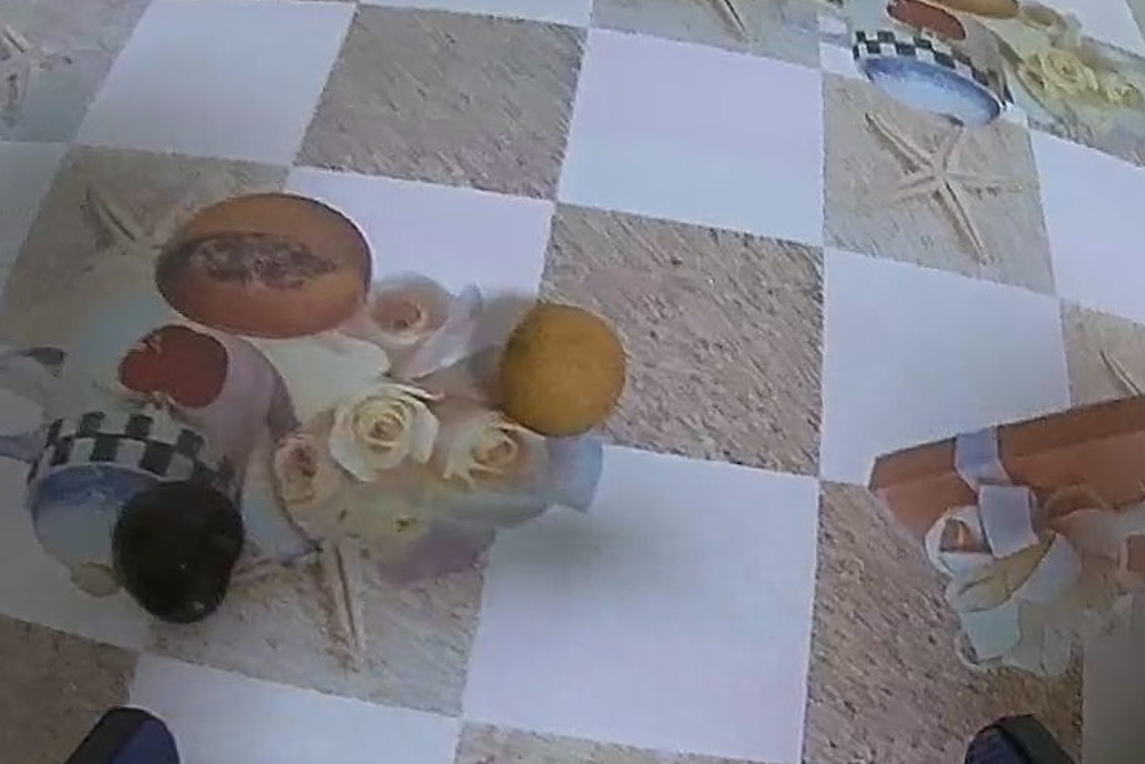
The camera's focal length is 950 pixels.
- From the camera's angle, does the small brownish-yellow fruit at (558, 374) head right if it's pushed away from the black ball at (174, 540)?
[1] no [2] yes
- [2] yes
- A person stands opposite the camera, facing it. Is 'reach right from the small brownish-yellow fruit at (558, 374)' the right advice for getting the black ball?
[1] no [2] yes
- [2] yes
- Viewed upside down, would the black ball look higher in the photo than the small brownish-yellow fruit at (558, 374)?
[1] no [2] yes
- [2] yes
